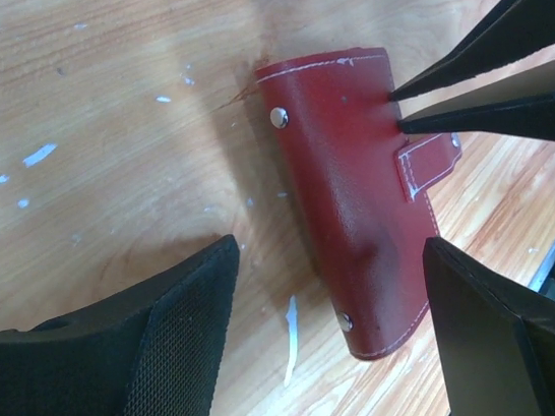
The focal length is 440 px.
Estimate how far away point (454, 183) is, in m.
0.243
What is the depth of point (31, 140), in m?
0.115
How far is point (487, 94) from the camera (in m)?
0.158
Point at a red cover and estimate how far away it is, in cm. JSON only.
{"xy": [365, 174], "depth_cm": 15.9}
